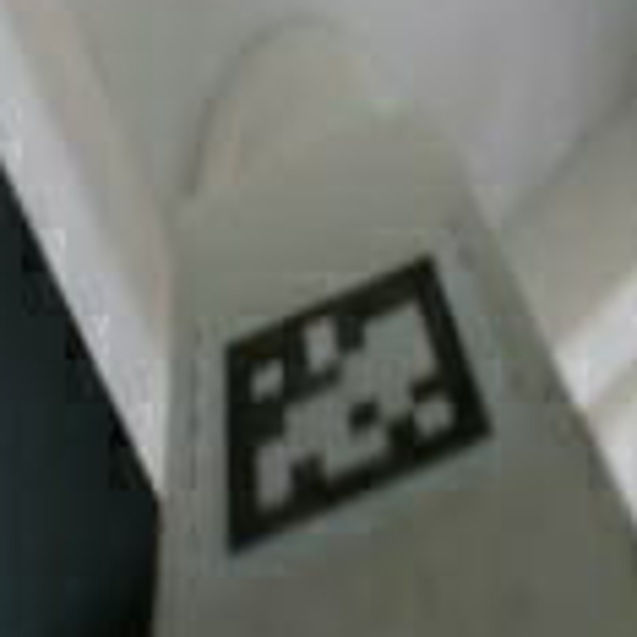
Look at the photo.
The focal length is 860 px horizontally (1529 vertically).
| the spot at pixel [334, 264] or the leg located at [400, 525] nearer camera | the leg located at [400, 525] |
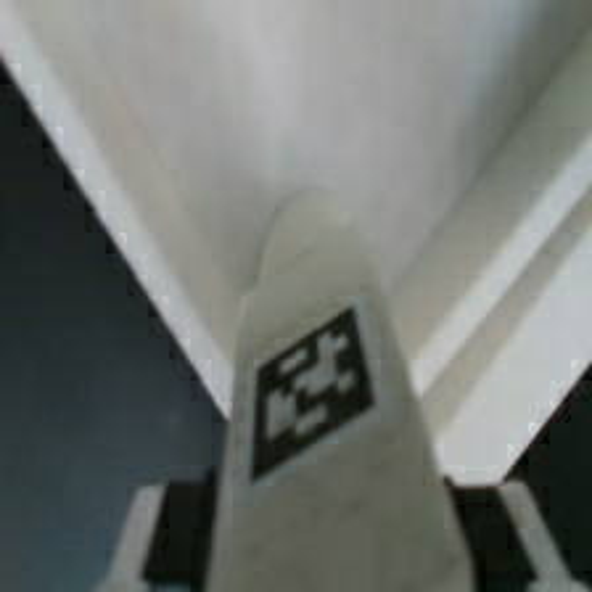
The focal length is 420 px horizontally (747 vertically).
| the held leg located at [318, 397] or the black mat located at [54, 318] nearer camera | the held leg |
